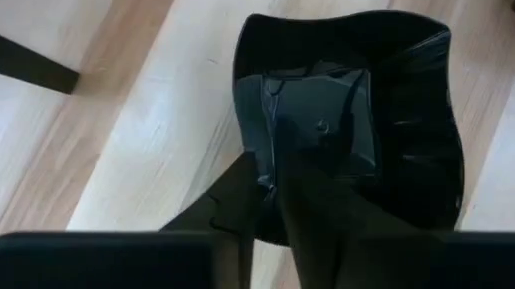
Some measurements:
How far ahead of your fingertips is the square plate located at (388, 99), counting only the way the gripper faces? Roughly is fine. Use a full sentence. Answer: In the pointing direction, the distance still to close between the jaws and the square plate located at (388, 99) is 3 cm.
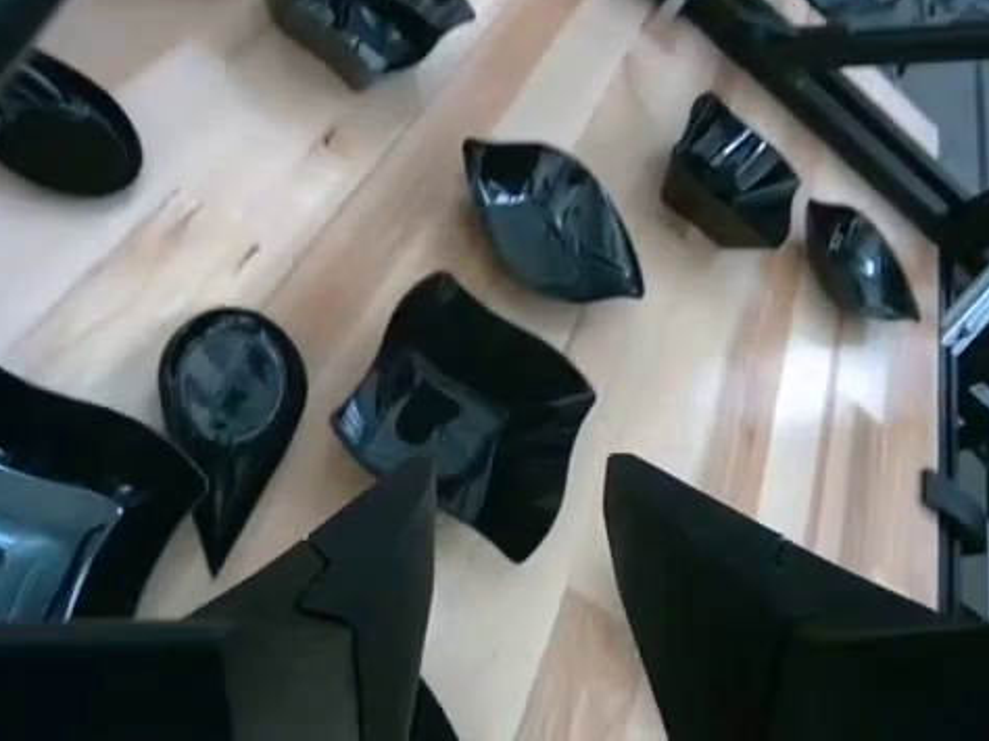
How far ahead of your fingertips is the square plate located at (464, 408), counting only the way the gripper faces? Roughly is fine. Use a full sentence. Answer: In the pointing direction, the distance still to close between the jaws and the square plate located at (464, 408) is 16 cm.
